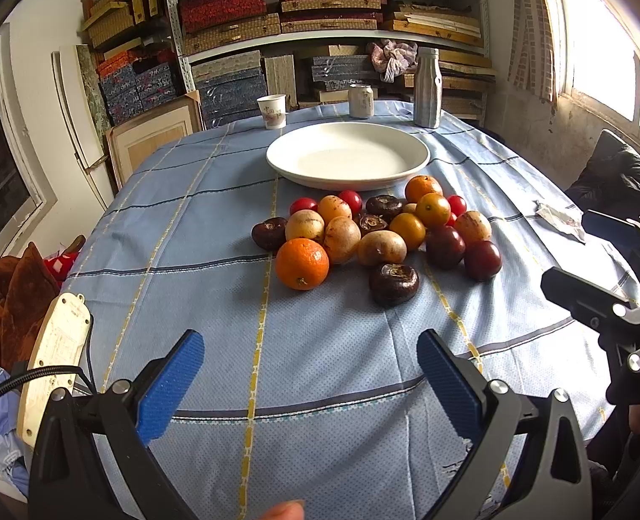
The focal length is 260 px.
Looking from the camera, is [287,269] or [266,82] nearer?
[287,269]

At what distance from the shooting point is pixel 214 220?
0.325 meters

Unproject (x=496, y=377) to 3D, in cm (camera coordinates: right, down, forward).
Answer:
(12.3, 8.0, 13.5)

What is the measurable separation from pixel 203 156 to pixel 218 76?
1031 millimetres

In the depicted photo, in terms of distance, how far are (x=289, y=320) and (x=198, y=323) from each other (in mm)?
84

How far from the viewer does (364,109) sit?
57.9 centimetres

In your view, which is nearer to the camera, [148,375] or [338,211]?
[148,375]

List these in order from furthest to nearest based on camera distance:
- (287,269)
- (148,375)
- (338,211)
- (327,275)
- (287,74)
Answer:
1. (287,74)
2. (338,211)
3. (327,275)
4. (287,269)
5. (148,375)

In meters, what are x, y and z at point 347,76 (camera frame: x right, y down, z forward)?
(0.169, -1.041, 1.204)

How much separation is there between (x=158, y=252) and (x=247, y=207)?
0.443 feet

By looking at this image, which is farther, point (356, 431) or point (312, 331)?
point (312, 331)

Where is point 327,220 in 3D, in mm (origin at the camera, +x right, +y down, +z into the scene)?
(7, -40, 263)

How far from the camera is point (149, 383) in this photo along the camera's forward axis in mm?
65

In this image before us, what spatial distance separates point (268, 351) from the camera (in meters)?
0.183

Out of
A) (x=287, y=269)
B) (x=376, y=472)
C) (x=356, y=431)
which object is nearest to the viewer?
(x=376, y=472)

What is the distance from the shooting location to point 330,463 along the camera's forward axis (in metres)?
0.114

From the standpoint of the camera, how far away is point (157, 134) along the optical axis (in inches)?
44.29

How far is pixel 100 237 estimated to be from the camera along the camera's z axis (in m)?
0.321

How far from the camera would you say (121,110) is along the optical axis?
1063mm

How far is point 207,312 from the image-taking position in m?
0.219

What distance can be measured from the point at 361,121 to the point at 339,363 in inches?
23.69

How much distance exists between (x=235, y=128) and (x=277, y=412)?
711 mm

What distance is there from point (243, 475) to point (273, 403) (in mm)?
55
